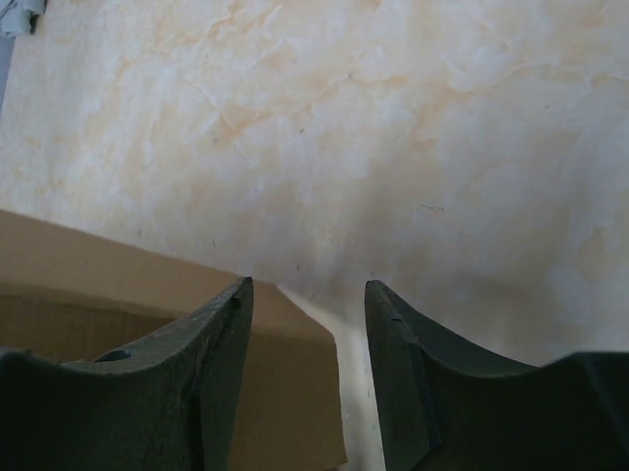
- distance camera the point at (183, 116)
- 33.4 centimetres.
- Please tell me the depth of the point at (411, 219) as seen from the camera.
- 20.9 centimetres.
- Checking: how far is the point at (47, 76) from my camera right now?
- 51.9 centimetres.
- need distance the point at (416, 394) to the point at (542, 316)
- 12.2 centimetres.
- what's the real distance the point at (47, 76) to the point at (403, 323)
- 62.1 centimetres.
